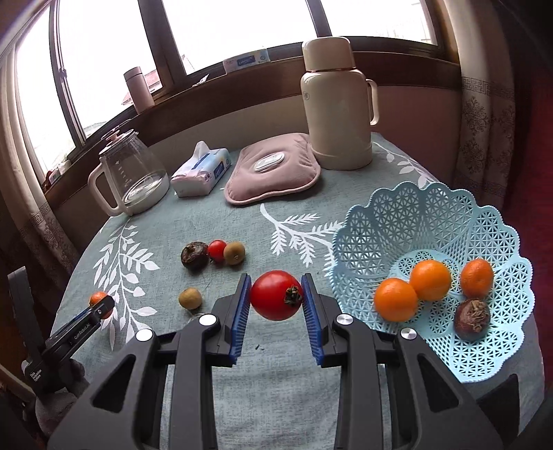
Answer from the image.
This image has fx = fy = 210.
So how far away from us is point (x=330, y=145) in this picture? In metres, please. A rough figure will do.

~0.36 metres

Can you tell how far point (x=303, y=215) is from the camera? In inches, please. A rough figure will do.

~12 inches

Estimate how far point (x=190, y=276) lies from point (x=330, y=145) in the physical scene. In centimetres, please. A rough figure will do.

~32 centimetres

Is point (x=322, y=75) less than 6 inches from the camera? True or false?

False

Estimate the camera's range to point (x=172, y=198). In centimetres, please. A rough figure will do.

~46 centimetres

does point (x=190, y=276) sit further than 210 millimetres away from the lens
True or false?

True

